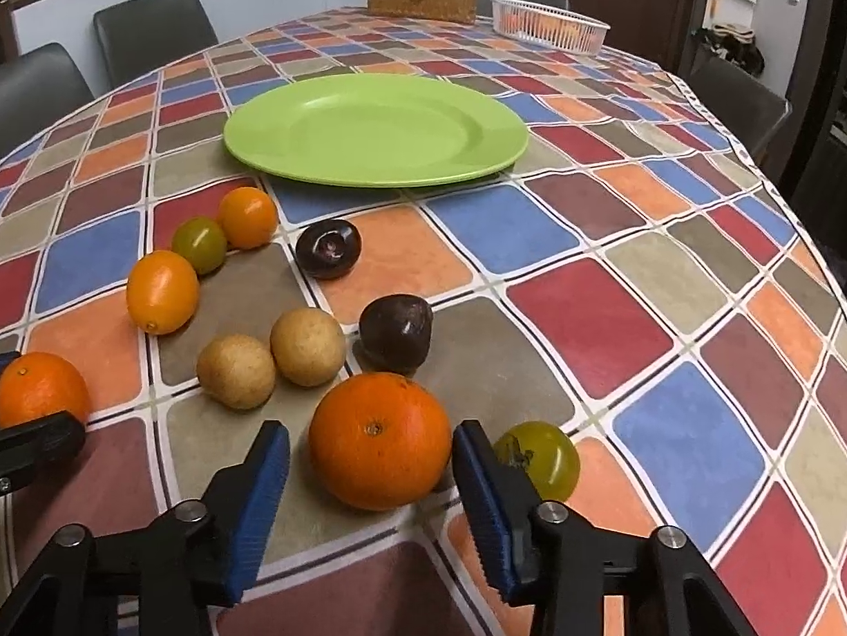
would the orange near (381, 436) be more than 4 inches across
(Y/N)
N
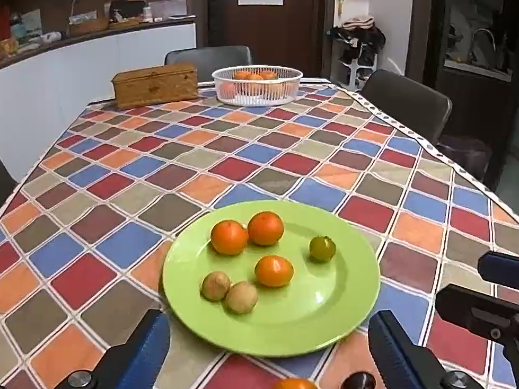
would the orange tomato near (273, 272) be more than 0.7 inches across
(Y/N)
Y
